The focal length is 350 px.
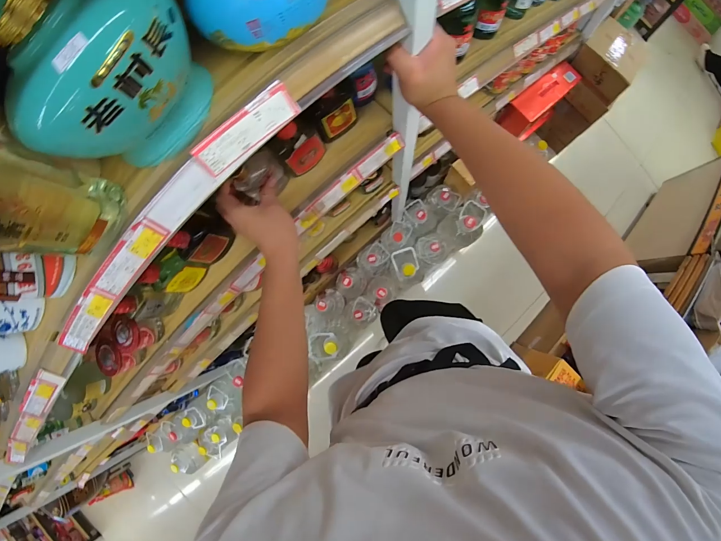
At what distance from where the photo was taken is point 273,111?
0.842 ft

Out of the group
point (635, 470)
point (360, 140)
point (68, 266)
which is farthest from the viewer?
point (360, 140)

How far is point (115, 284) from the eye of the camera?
26.5 centimetres

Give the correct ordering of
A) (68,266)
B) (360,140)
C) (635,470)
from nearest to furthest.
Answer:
(635,470), (68,266), (360,140)

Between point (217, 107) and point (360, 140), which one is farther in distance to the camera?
point (360, 140)

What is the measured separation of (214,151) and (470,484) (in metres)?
0.317

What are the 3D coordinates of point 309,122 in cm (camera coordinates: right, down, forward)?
(-7.0, -20.4, 44.4)

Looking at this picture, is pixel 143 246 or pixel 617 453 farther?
pixel 143 246

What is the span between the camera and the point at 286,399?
0.428 meters

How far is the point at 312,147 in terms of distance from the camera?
481 millimetres

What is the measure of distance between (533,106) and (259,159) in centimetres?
91.9

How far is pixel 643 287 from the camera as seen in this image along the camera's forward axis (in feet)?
0.623

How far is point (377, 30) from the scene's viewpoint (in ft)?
0.821

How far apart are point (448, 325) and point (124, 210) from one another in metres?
0.490

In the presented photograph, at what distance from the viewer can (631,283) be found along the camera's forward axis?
19.7 cm

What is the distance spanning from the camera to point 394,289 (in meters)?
1.362

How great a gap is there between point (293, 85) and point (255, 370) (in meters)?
0.354

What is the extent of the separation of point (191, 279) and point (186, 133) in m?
0.330

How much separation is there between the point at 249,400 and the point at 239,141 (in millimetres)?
332

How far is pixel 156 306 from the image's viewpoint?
0.483m

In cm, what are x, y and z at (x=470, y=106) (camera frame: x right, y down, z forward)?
(11.6, -17.2, 32.0)

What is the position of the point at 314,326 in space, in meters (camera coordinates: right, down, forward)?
(-0.182, 0.220, 1.348)
